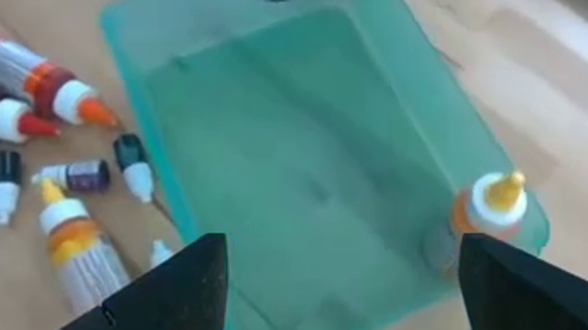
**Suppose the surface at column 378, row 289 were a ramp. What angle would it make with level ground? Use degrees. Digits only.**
0

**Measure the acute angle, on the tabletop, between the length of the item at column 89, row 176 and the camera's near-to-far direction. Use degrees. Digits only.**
89

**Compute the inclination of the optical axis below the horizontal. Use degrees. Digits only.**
65

